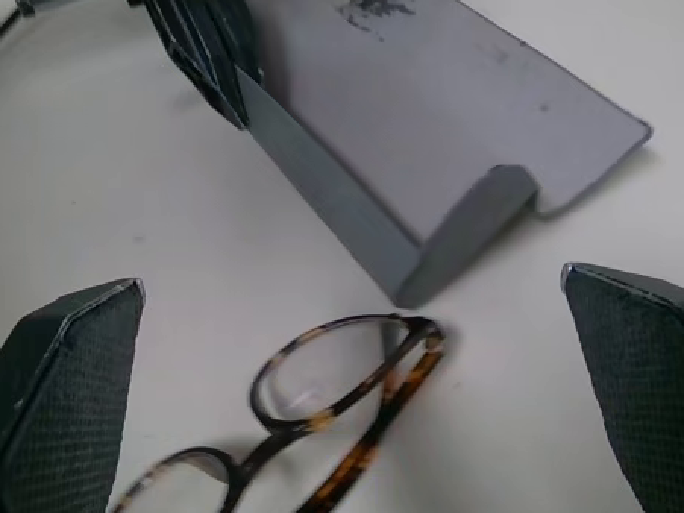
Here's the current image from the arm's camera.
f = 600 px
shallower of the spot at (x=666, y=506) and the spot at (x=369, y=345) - the spot at (x=666, y=506)
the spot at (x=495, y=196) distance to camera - 19 centimetres
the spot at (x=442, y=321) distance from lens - 19 centimetres
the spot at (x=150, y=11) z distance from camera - 23 centimetres
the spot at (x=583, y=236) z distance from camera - 20 centimetres
